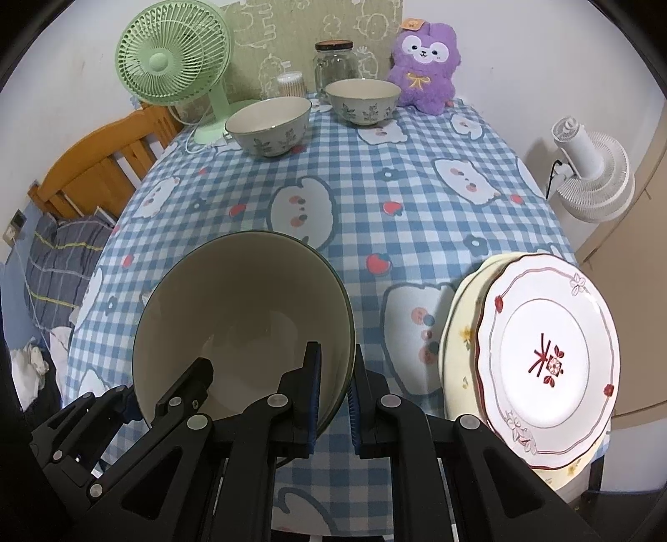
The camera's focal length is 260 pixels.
Need depth of point x=503, y=434 from the camera. In cm, please. Answer: 11.6
Need depth of point x=338, y=185 from the camera. In cm, please. Answer: 29.8
Need depth of the checked tablecloth located at x=417, y=200 from the camera. In cm, please. Answer: 27.7
Need depth of point x=194, y=129 from the camera. In cm, please. Answer: 41.3
Need depth of point x=369, y=486 from the camera. In cm, please. Answer: 14.9
Need depth of point x=138, y=175 from the camera. In cm, please. Answer: 59.0
